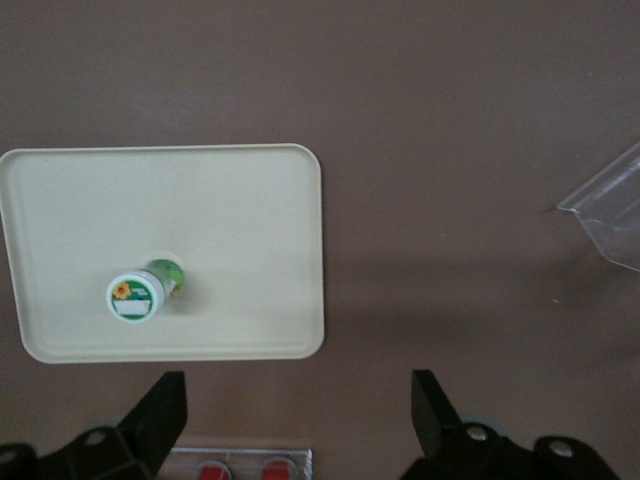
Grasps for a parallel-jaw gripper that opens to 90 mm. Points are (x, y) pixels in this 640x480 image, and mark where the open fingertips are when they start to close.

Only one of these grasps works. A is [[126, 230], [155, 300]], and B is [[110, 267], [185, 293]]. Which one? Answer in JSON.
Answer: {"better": "B", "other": "finger_hits_object"}

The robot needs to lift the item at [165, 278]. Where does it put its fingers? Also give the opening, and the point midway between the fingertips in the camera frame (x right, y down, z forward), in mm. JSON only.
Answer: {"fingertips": [[123, 263], [165, 317]], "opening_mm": 76, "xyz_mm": [-202, 56, 430]}

